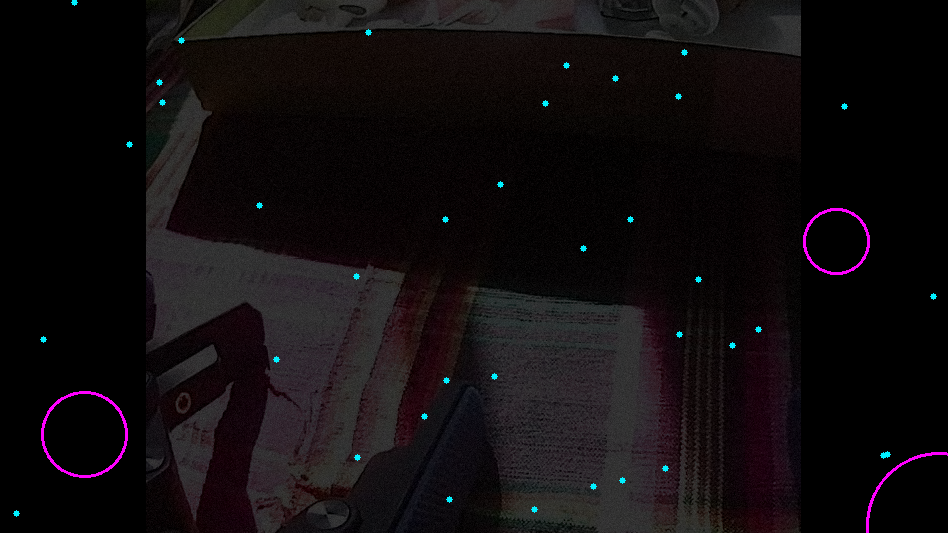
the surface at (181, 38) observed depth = 21.2 cm
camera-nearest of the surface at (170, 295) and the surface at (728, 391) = The surface at (728, 391)
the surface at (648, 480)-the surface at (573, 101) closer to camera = The surface at (648, 480)
